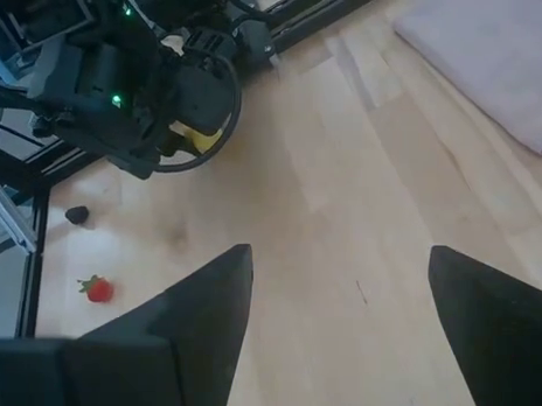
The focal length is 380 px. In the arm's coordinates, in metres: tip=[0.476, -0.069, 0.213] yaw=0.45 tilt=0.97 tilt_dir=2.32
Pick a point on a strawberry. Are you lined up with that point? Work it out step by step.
Strawberry: at (97, 286)
Going straight down, the gripper lands at: (434, 375)
Offset right in the picture ≈ -0.348 m
Offset up in the picture ≈ 0.106 m
Picture right, in the arm's axes = (cos(yaw), sin(yaw)) = (cos(0.45), sin(0.45)) = (0.900, 0.435)
Picture up, in the arm's axes = (-sin(yaw), cos(yaw)) = (-0.435, 0.900)
Move = offset right × picture right + offset up × picture up = -0.348 × (0.900, 0.435) + 0.106 × (-0.435, 0.900) = (-0.359, -0.056) m
New position = tip + move = (0.476, -0.069) + (-0.359, -0.056) = (0.117, -0.125) m
Distance to move = √((-0.359)² + (-0.056)²) = 0.363 m
Lined up (within 0.02 m)? 0.363 ≥ 0.02, so no
